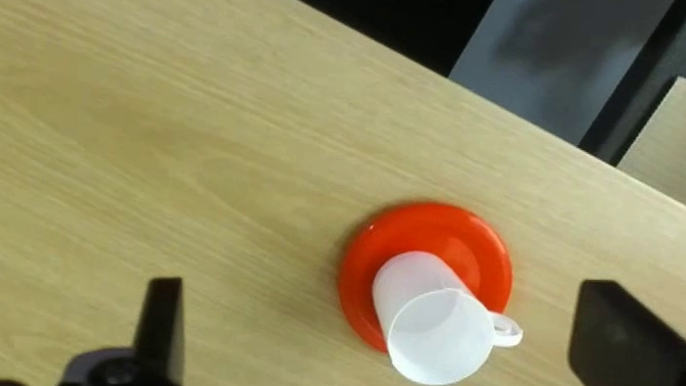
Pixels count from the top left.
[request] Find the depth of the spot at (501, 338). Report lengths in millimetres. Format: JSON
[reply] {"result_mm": 513}
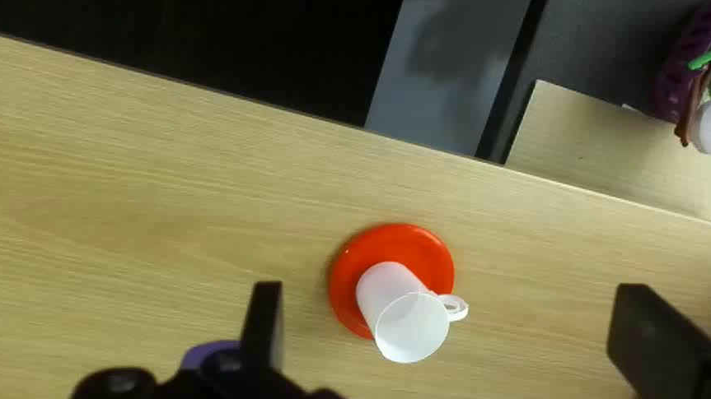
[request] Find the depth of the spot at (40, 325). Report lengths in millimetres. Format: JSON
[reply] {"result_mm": 556}
